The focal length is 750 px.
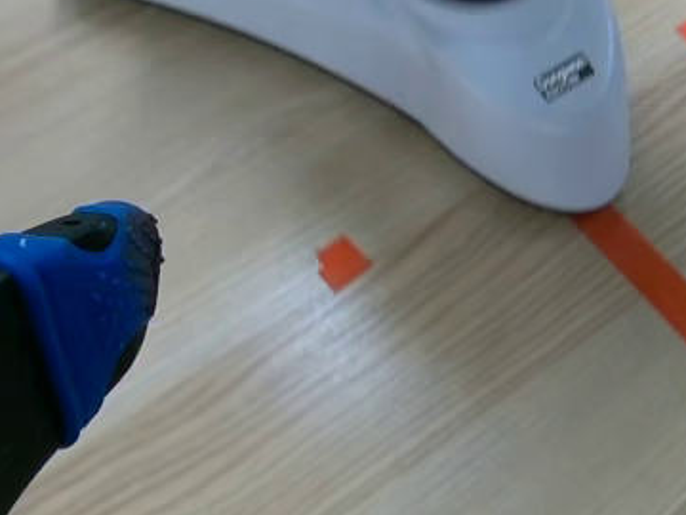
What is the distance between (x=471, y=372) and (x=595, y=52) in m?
0.13

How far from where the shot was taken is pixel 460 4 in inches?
10.91

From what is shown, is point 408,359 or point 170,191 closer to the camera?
point 408,359

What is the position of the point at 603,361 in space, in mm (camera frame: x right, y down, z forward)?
(103, 41, 289)

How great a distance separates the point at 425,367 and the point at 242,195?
11.0cm

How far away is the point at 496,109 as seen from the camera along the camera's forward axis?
28.0cm

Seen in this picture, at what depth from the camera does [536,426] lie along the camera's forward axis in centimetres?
28.0

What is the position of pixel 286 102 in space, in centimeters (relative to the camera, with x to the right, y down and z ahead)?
(-2.6, -7.3, 35.3)

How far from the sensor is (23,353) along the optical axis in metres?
0.09

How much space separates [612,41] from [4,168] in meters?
0.27

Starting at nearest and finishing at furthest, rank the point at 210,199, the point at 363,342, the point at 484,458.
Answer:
the point at 484,458 → the point at 363,342 → the point at 210,199

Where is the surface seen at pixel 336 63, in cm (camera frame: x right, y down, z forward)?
(-0.3, -8.3, 32.3)

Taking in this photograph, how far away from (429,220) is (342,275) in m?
0.04

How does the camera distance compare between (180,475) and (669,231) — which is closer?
(180,475)

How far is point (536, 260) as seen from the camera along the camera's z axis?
0.31 metres

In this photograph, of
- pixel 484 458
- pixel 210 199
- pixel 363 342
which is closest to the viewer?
pixel 484 458

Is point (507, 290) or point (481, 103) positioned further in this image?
point (507, 290)

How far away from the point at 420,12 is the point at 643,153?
0.13 metres

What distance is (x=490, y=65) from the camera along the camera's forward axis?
278 mm

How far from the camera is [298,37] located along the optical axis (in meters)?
0.32

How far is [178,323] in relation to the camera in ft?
1.01

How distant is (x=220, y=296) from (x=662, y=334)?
17.9 centimetres

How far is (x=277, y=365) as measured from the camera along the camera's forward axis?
0.974ft
